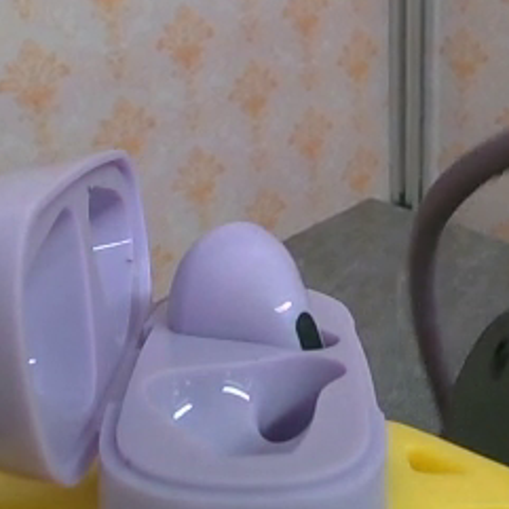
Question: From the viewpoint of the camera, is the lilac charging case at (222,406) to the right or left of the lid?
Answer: right

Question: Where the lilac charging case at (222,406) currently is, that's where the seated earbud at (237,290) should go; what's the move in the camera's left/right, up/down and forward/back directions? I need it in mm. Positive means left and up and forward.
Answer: [1, -8, -9]

